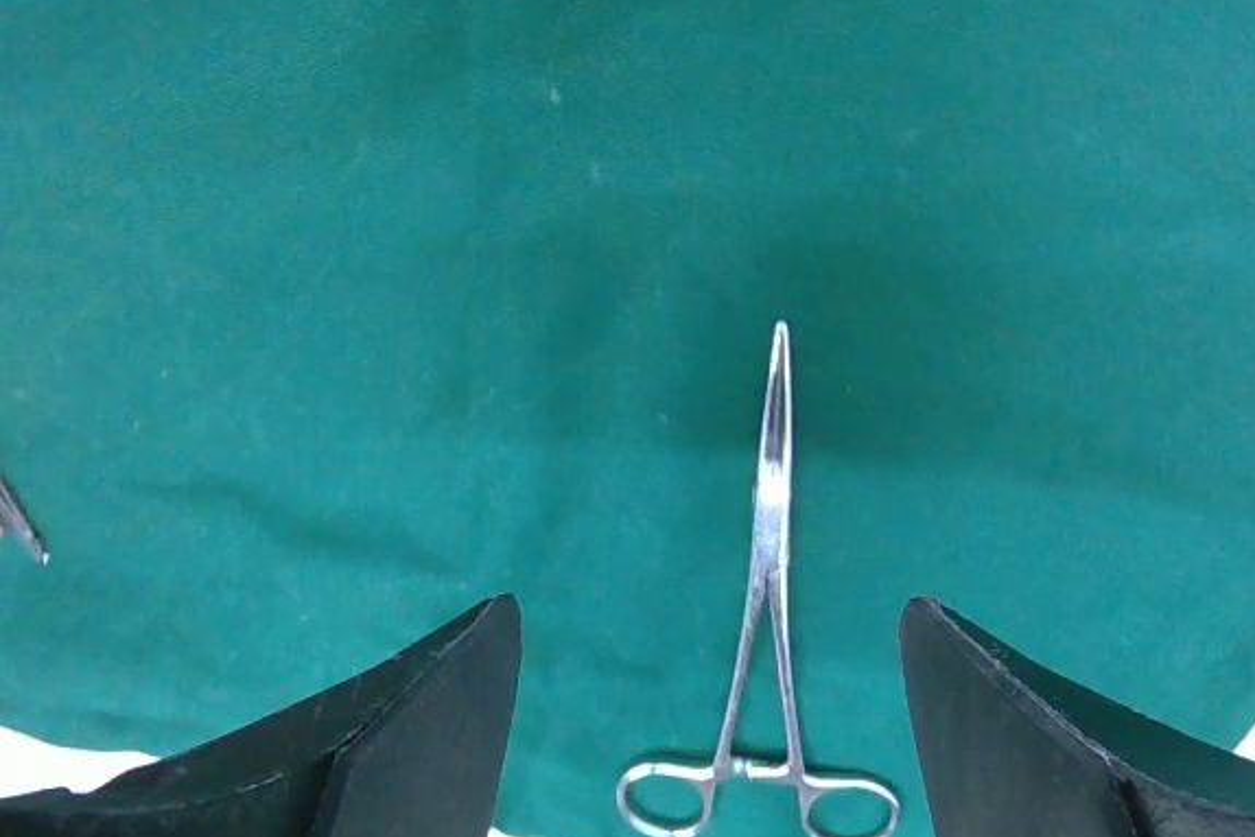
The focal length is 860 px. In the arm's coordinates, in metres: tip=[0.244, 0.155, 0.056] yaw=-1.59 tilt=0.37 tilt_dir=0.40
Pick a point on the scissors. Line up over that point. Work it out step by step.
Scissors: pixel (775, 449)
Spot straight below the gripper: (743, 489)
Gap right in the picture ≈ 0.007 m
Gap up in the picture ≈ 0.011 m
Picture right, in the arm's axes = (cos(yaw), sin(yaw)) = (cos(-1.59), sin(-1.59)) = (-0.019, -1.000)
Picture up, in the arm's axes = (-sin(yaw), cos(yaw)) = (1.000, -0.019)
Move = gap right · picture right + gap up · picture up = 0.007 · (-0.019, -1.000) + 0.011 · (1.000, -0.019) = (0.011, -0.007) m
Goal = tip + move = (0.244, 0.155) + (0.011, -0.007) = (0.255, 0.148) m
Distance to move = √(0.011² + (-0.007)²) = 0.013 m
Lined up to begin with (within 0.02 m)? 0.013 < 0.02, so yes
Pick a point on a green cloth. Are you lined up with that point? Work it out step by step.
Green cloth: pixel (401, 274)
Spot straight below the gripper: (743, 489)
Gap right in the picture ≈ -0.069 m
Gap up in the picture ≈ 0.046 m
Picture right, in the arm's axes = (cos(yaw), sin(yaw)) = (cos(-1.59), sin(-1.59)) = (-0.019, -1.000)
Picture up, in the arm's axes = (-sin(yaw), cos(yaw)) = (1.000, -0.019)
Move = gap right · picture right + gap up · picture up = -0.069 · (-0.019, -1.000) + 0.046 · (1.000, -0.019) = (0.047, 0.068) m
Goal = tip + move = (0.244, 0.155) + (0.047, 0.068) = (0.291, 0.223) m
Distance to move = √(0.047² + 0.068²) = 0.083 m
Lined up (within 0.02 m)? 0.083 ≥ 0.02, so no
